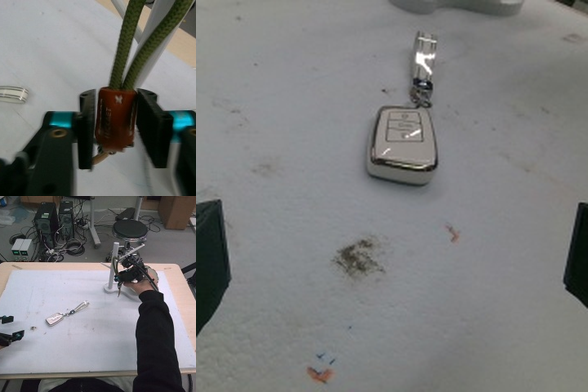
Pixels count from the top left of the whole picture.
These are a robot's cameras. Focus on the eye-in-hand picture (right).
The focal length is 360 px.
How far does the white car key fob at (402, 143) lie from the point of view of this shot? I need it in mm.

211 millimetres

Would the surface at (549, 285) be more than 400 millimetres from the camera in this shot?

No

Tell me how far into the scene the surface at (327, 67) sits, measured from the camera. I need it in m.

0.282 metres

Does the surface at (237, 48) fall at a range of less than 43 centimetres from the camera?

Yes

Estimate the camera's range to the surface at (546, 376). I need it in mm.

152 millimetres

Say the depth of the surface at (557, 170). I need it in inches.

10.3 inches

